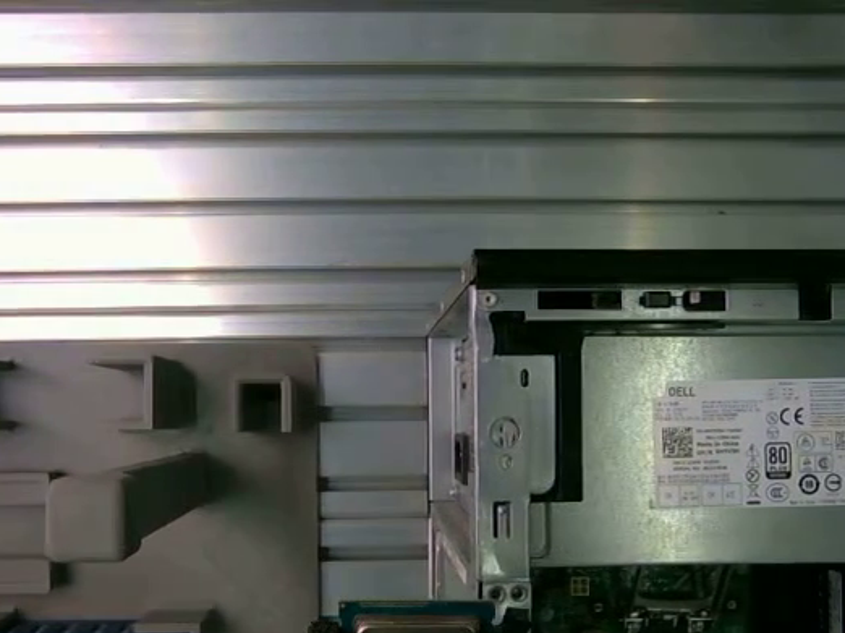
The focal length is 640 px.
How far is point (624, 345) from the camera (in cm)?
21.1
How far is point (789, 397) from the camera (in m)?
0.212
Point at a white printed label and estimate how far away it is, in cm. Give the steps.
Location: (738, 444)
Edge pixels: (767, 382), (769, 506)
Apparent span = √((769 - 767)² + (506 - 382)²) = 124 px
Physical span ≈ 4.2 cm
Distance from the camera = focal length × physical span / apparent span = 640 × 4.2 / 124 = 21.7 cm
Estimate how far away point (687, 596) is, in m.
0.352
